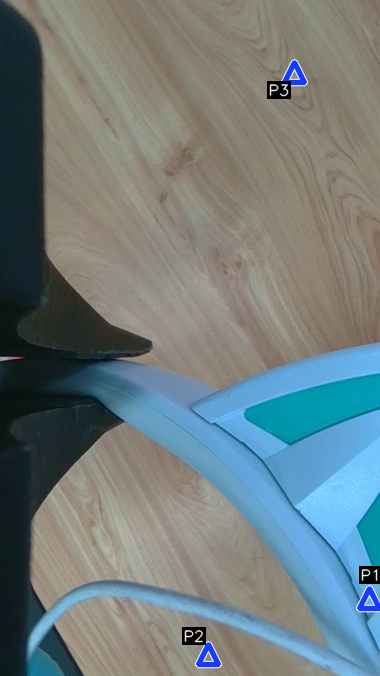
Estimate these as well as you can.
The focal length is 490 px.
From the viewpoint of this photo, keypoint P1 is 0.078 m away.
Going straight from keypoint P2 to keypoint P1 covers 0.355 m.
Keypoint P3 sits 0.380 m from the camera.
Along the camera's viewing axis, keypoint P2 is 0.366 m out.
